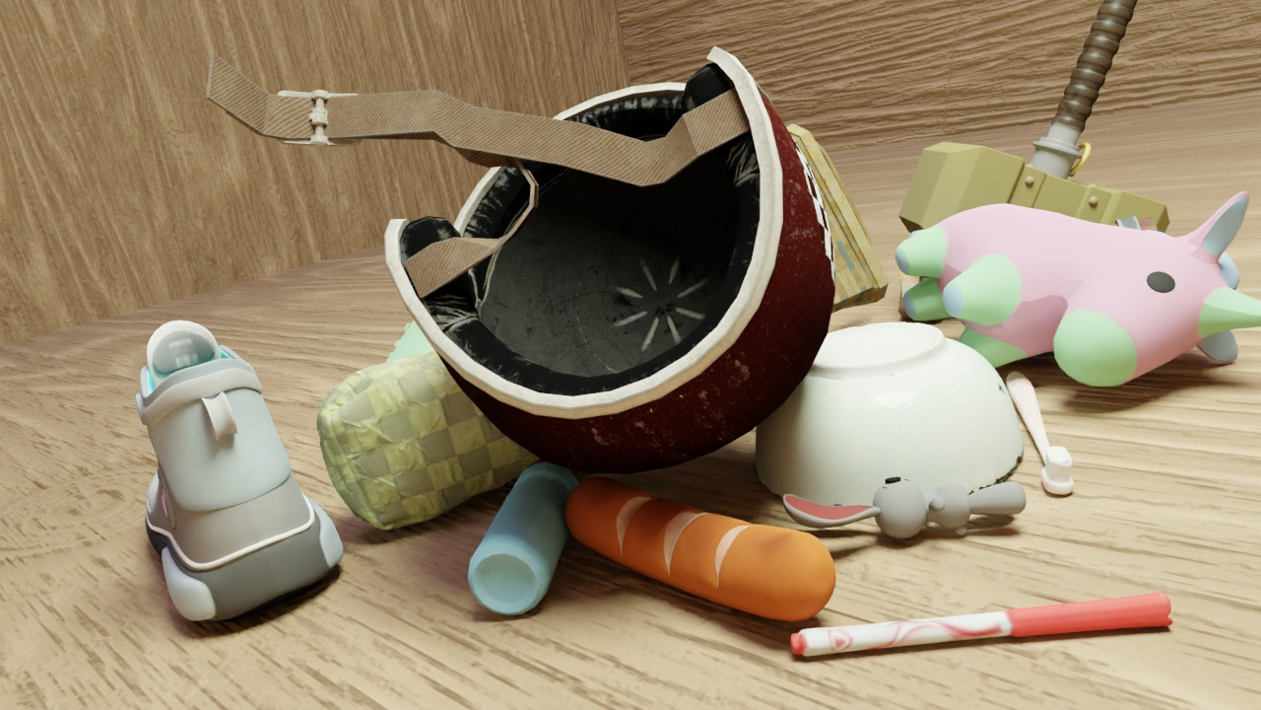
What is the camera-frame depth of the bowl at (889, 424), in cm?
53.0
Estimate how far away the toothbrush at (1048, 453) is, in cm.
53.1
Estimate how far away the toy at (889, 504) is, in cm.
44.0
